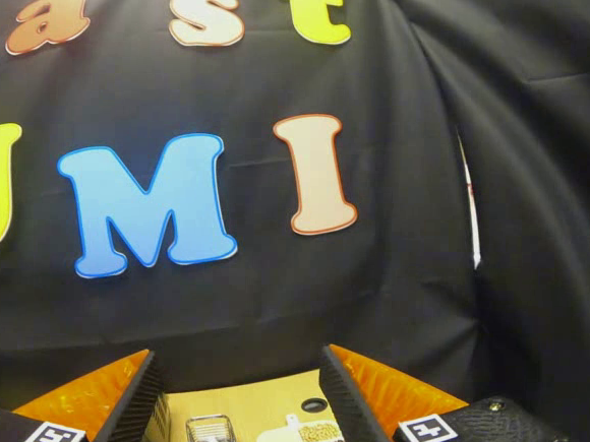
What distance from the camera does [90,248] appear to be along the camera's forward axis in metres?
0.55

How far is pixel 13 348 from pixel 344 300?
31.22 inches

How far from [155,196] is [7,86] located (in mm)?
482

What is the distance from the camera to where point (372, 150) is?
77.4 centimetres

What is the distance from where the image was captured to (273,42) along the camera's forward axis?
69.0cm

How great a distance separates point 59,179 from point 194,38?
477 mm

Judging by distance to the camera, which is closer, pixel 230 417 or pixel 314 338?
pixel 230 417

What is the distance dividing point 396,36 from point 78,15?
2.806ft

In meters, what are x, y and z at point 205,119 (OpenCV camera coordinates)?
(-0.182, -0.246, 0.638)

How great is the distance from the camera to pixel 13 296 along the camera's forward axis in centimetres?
48.0

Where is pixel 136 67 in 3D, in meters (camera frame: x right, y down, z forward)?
(-0.329, -0.387, 0.576)

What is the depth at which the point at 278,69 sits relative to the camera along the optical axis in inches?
27.36

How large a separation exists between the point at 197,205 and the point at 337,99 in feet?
1.46

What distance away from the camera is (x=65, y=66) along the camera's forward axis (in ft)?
1.67

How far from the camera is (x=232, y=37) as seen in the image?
654mm

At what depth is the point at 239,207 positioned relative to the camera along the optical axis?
66.7 cm

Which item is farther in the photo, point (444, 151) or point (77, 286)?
point (444, 151)

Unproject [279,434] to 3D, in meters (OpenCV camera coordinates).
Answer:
(-0.005, 0.427, 0.461)

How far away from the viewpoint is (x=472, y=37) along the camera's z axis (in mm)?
624

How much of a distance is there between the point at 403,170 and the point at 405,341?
48.4 centimetres

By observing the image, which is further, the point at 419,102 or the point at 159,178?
the point at 419,102
